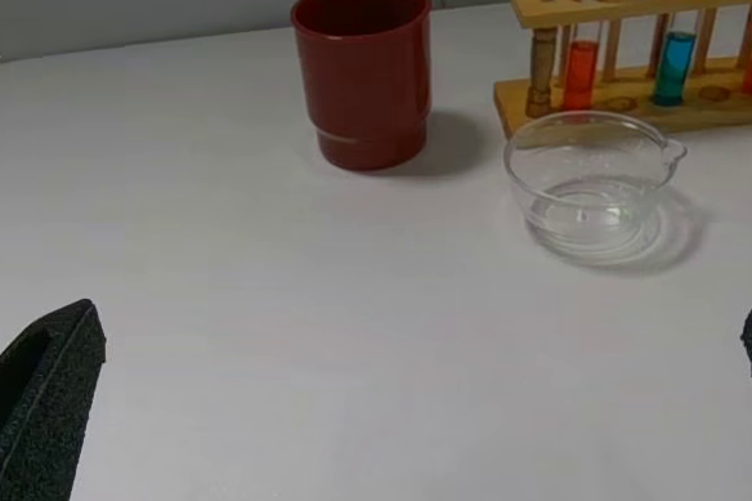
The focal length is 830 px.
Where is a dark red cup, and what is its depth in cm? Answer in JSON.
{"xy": [340, 62], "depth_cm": 46.0}
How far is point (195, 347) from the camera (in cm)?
41.4
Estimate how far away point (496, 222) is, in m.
0.459
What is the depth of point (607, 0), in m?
0.457
